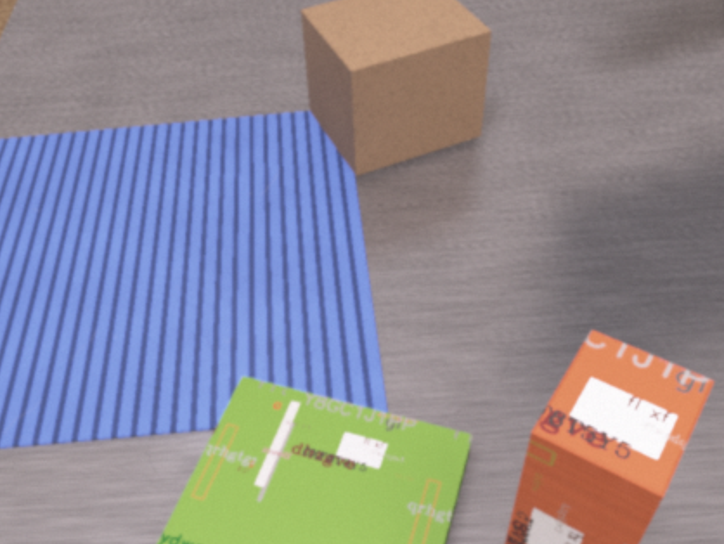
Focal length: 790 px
Which of these two is further from the camera: the spot at <189, 414>, the box seen at <588, 499>?
The spot at <189, 414>.
Which of these two is further from the camera: the spot at <16, 269>, the spot at <125, 437>?
The spot at <16, 269>.
Which of these two is further from the camera: the spot at <302, 94>, the spot at <447, 90>?
The spot at <302, 94>.
